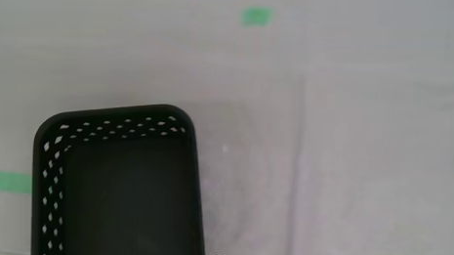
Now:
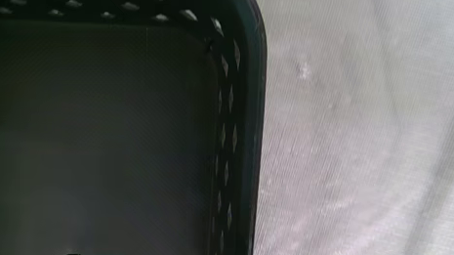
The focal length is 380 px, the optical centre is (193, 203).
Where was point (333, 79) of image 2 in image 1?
[237, 149]
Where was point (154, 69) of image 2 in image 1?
[162, 154]
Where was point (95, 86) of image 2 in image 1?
[138, 163]
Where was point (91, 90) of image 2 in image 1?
[137, 165]
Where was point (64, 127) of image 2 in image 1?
[126, 181]
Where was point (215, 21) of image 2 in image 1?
[181, 128]
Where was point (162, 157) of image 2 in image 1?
[168, 189]
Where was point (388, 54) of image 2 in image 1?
[258, 137]
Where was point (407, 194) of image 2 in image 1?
[282, 193]
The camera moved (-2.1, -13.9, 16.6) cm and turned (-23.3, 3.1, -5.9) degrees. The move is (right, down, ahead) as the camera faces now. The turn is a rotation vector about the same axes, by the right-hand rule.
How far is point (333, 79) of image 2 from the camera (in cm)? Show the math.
Same point in image 1: (237, 149)
Lens distortion: small
Without the rotation = (237, 149) rotated by (23.3, -3.1, 5.9) degrees = (236, -23)
Shift in y = -23 - 79 = -102 px
Pixels from centre = -23 - 203 = -226 px
Depth = (focal length × move down - pixels from centre × move ahead) / shift = (380 × (-13.9) - (-226) × 16.6) / (-102) = (-5282 - (-3751.6)) / (-102) = -1530.4 / (-102) = 15.0 cm
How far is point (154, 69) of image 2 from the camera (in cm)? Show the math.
Same point in image 1: (162, 154)
Lens distortion: small
Without the rotation = (162, 154) rotated by (23.3, -3.1, 5.9) degrees = (149, -28)
Shift in y = -28 - 69 = -97 px
Pixels from centre = -28 - 203 = -231 px
Depth = (focal length × move down - pixels from centre × move ahead) / shift = (380 × (-13.9) - (-231) × 16.6) / (-97) = (-5282 - (-3834.6)) / (-97) = -1447.4 / (-97) = 14.9 cm
